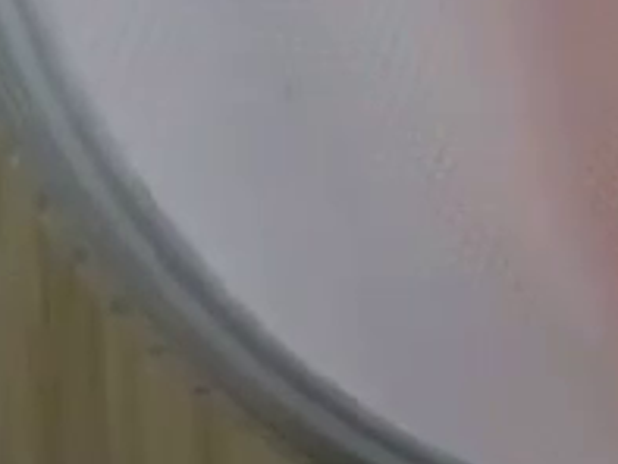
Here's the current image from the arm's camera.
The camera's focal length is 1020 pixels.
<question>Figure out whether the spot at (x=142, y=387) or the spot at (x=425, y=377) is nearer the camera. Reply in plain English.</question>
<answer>The spot at (x=425, y=377) is nearer the lens.</answer>
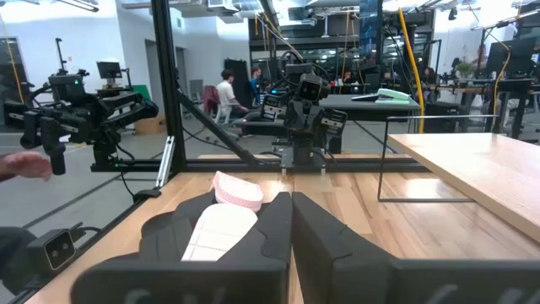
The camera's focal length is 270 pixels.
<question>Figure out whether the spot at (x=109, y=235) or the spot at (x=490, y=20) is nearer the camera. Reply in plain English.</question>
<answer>The spot at (x=109, y=235) is nearer the lens.</answer>
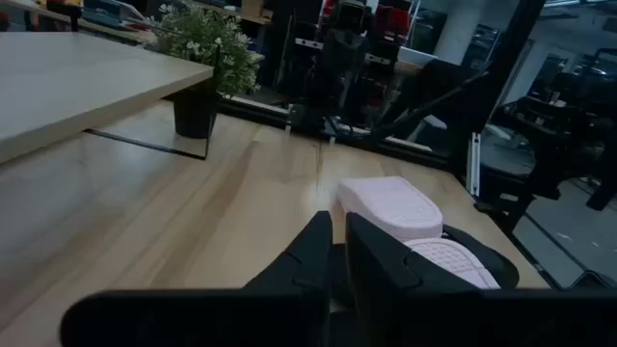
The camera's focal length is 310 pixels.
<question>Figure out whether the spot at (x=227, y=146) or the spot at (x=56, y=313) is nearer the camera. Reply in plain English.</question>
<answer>The spot at (x=56, y=313) is nearer the lens.</answer>
